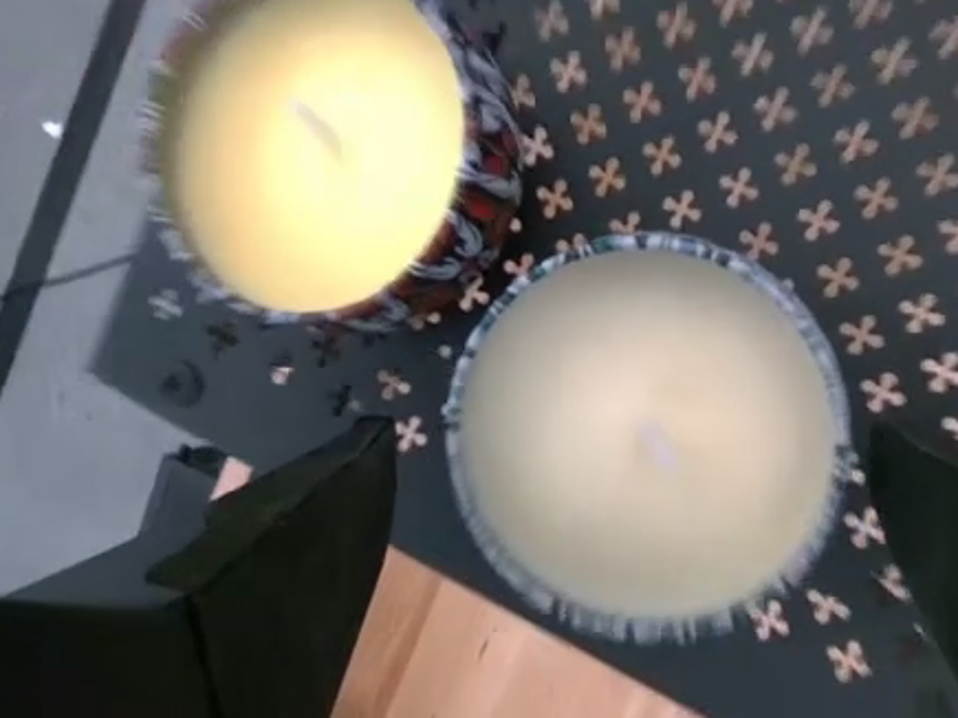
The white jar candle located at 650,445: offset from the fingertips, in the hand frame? 0.1 centimetres to the right, 0.4 centimetres up and 0.4 centimetres back, gripper frame.
